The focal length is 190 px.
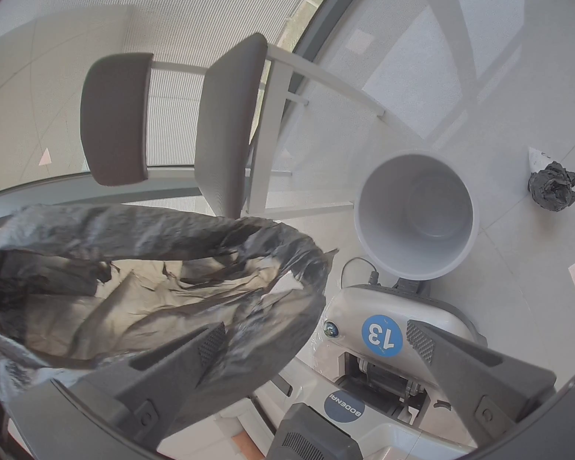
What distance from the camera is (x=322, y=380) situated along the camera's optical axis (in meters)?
0.346

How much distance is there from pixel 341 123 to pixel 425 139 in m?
0.315

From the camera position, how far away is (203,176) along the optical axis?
497 millimetres

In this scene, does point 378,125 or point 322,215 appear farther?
point 322,215

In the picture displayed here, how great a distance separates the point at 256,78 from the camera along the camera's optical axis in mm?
262

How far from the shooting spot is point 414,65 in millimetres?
368

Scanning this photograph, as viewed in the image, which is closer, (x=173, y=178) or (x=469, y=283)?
(x=469, y=283)

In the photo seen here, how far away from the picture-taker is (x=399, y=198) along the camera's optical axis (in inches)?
17.67

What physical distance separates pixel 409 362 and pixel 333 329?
19.4 centimetres

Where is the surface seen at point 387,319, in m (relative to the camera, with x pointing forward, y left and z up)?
(0.328, -0.196, -0.181)

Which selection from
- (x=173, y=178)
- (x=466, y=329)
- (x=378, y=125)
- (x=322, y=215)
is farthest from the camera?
(x=322, y=215)

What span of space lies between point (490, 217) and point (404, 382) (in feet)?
1.539

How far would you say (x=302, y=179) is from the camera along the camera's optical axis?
2.708ft

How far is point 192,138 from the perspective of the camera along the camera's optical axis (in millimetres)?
838

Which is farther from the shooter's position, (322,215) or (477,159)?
(322,215)

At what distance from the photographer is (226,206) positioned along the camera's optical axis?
374mm

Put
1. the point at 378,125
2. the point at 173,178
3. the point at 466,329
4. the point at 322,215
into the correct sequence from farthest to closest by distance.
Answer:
the point at 322,215, the point at 173,178, the point at 378,125, the point at 466,329

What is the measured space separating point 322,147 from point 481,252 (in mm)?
644

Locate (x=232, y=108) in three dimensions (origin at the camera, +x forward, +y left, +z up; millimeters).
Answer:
(293, 98, 205)

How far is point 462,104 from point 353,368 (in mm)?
788

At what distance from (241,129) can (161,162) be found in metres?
0.793

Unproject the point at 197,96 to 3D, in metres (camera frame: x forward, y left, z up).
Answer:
(0.662, 0.384, 0.539)

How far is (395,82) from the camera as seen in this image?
43.0cm
